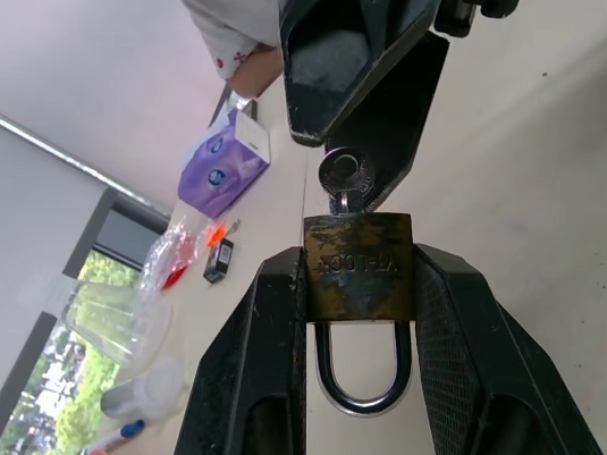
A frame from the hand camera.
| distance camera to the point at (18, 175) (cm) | 91 |
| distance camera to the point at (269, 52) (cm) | 92 |
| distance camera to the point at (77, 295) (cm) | 52 |
